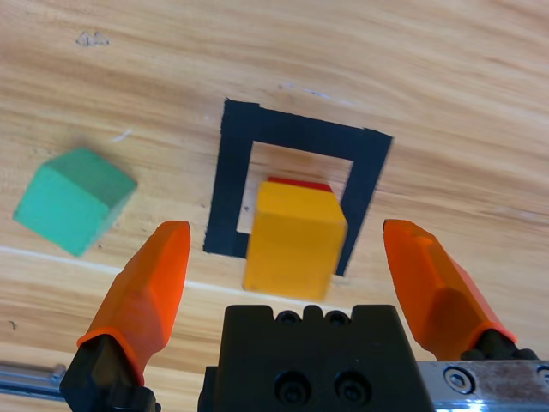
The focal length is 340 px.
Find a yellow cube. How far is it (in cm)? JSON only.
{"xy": [300, 223], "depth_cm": 13.9}
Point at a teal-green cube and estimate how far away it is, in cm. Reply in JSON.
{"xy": [77, 193], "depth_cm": 17.5}
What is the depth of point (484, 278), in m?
0.243
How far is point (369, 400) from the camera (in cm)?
6.2
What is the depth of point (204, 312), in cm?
25.6
